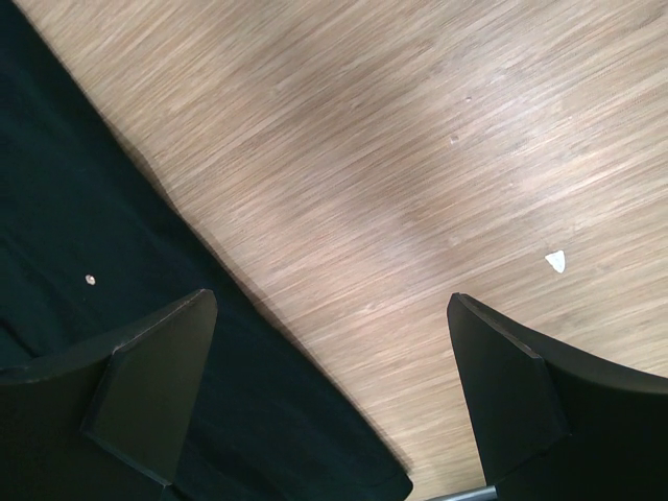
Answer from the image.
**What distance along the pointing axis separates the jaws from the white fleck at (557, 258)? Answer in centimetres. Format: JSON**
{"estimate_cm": 5.8}

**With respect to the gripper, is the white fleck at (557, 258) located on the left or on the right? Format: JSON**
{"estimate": "right"}

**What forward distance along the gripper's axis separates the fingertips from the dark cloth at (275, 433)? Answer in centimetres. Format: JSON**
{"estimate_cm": 0.7}

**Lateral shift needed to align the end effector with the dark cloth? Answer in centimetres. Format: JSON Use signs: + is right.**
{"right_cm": -4.2}

